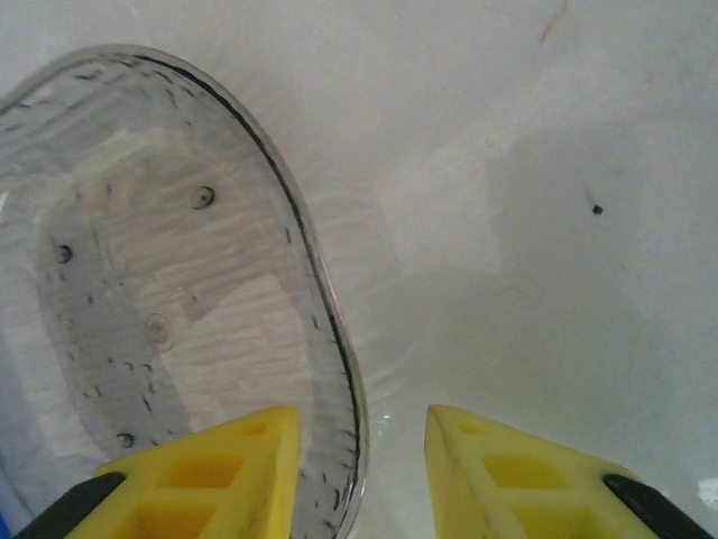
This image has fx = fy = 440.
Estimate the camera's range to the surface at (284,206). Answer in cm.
approx. 11.2 centimetres
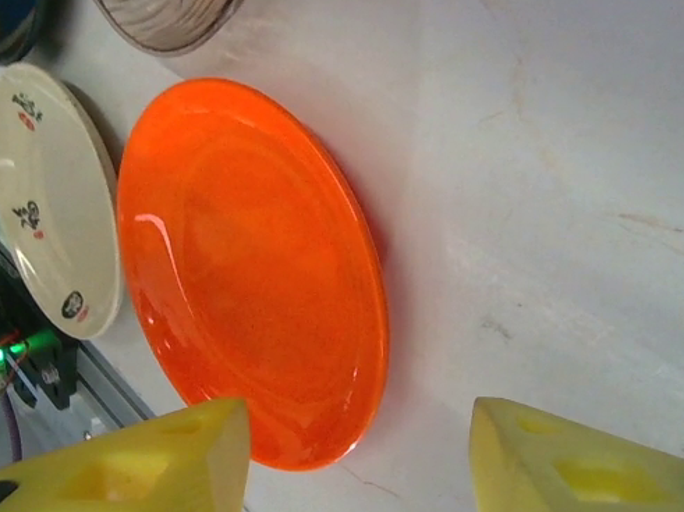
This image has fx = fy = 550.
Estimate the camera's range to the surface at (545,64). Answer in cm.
approx. 12.8 centimetres
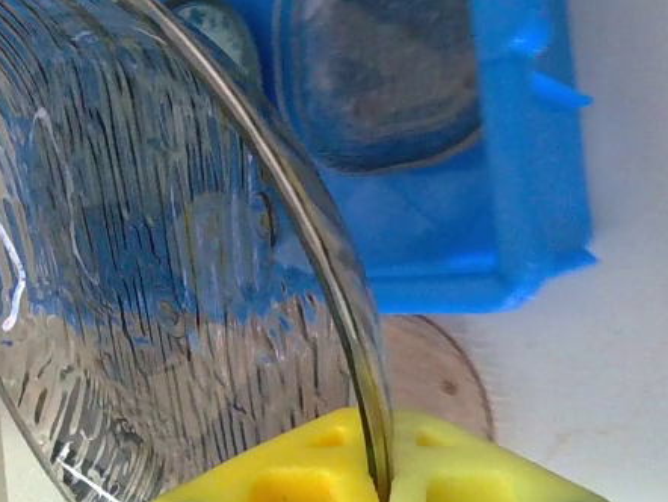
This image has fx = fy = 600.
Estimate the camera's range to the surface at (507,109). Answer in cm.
approx. 16.8 centimetres
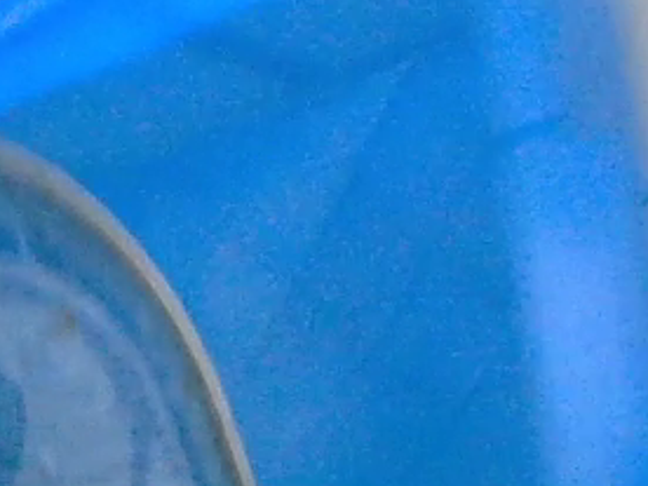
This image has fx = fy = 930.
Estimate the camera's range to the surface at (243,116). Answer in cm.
approx. 31.0 centimetres
